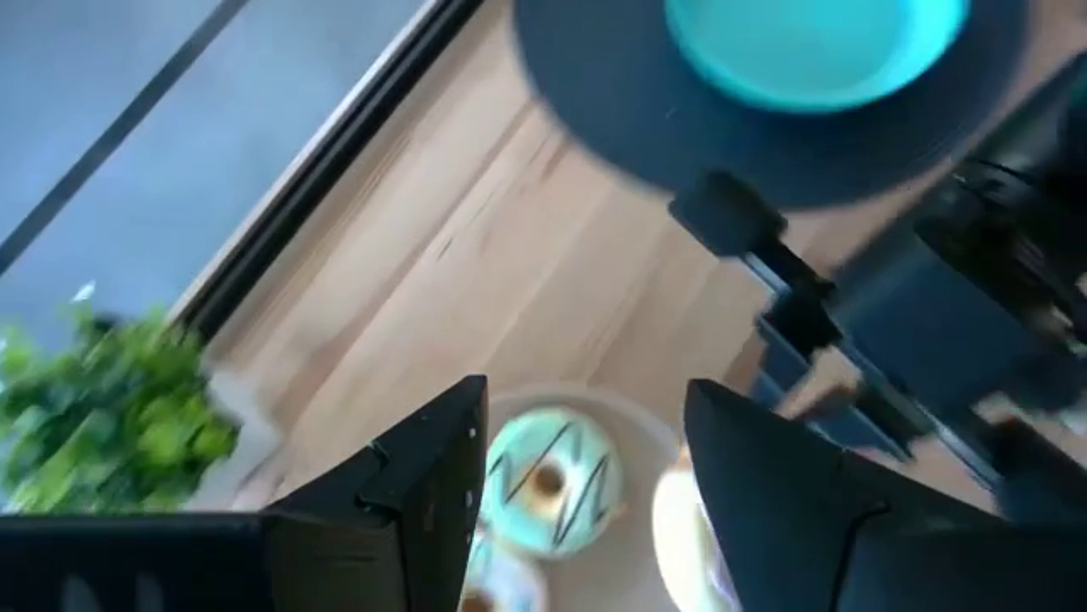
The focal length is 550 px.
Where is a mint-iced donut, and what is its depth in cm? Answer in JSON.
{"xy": [552, 487], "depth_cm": 32.3}
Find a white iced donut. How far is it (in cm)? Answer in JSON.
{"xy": [503, 578], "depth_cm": 31.0}
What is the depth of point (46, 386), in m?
0.26
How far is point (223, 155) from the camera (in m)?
1.62
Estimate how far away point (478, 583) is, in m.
0.31
